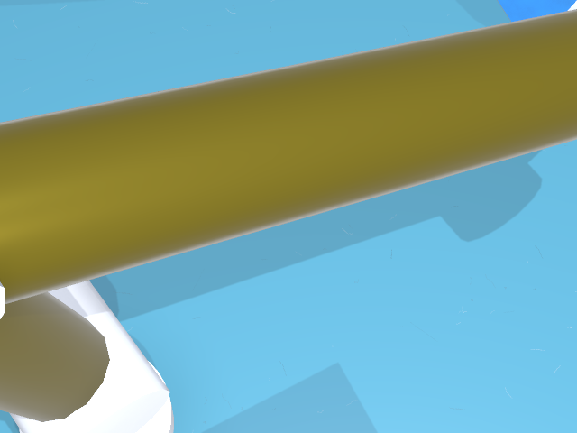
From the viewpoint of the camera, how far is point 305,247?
624mm

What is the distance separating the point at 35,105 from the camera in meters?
0.65

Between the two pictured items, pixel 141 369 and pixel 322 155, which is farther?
pixel 141 369

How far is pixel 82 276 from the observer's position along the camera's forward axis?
10.75 inches

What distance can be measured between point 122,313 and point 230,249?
0.255ft

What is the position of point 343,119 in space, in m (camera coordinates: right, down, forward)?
(0.017, -0.029, 0.301)

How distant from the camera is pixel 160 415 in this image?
54.2 cm

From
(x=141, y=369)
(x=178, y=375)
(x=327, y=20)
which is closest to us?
(x=141, y=369)

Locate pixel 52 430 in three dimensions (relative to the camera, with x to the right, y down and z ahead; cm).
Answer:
(-10.0, 9.1, 42.1)

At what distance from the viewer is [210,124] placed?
0.28 metres

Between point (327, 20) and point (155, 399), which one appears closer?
point (155, 399)

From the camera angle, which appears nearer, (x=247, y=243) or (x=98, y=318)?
(x=98, y=318)

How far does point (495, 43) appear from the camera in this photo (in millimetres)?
340

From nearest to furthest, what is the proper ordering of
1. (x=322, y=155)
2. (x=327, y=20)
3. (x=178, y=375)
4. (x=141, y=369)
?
1. (x=322, y=155)
2. (x=141, y=369)
3. (x=178, y=375)
4. (x=327, y=20)

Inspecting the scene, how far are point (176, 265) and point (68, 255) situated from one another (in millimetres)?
353

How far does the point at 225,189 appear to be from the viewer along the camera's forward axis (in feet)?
0.92

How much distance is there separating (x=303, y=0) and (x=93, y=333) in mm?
356

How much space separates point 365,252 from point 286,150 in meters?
0.34

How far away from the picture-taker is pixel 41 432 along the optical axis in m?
0.43

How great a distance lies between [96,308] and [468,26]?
369mm

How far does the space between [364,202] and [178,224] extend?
370 mm

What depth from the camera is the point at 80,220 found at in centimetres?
25.9

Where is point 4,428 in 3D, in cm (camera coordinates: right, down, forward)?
(-16.3, 12.2, 56.9)
